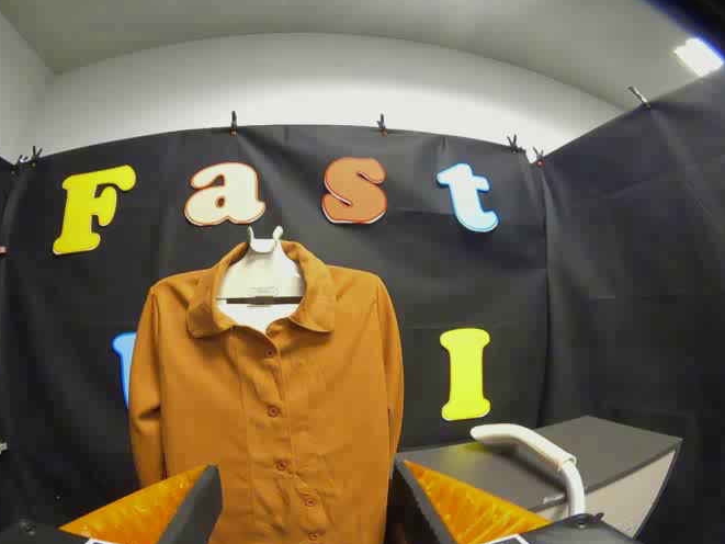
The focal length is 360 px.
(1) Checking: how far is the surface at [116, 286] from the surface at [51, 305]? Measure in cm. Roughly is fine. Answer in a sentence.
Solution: Measured in 3D, the distance from the surface at [116, 286] to the surface at [51, 305] is 23 centimeters.
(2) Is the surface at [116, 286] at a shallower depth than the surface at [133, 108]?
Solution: yes
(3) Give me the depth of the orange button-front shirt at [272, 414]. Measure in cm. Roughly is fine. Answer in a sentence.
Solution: The orange button-front shirt at [272, 414] has a depth from the camera of 45 centimeters.
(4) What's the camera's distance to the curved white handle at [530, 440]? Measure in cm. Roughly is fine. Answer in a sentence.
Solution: Judging by eye, the curved white handle at [530, 440] is 49 centimeters from the camera.
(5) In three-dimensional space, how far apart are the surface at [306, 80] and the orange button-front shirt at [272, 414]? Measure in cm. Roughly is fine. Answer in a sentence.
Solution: A straight line from the surface at [306, 80] to the orange button-front shirt at [272, 414] would be 133 centimeters long.
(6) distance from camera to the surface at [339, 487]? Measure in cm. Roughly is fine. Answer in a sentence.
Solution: The surface at [339, 487] has a depth from the camera of 42 centimeters.
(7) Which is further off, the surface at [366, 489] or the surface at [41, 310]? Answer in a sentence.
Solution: Depth comparison of the surface at [366, 489] and the surface at [41, 310]: the farther is the surface at [41, 310].
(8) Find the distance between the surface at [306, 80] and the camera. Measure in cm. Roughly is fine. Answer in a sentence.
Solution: Looking through the camera, the surface at [306, 80] is about 121 centimeters away.
